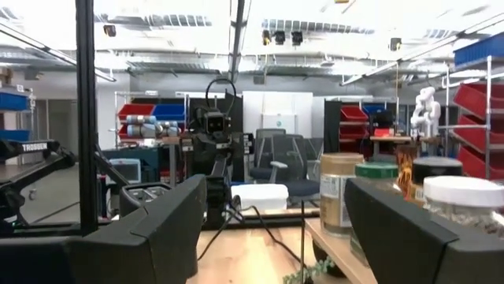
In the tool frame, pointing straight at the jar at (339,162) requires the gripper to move down.
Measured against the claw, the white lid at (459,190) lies right.
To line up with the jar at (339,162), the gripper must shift right.
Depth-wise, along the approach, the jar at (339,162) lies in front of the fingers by 21.7cm.
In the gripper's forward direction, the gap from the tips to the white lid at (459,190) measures 4.9cm.
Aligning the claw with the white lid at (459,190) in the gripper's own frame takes 12.5cm right and 3.1cm down.
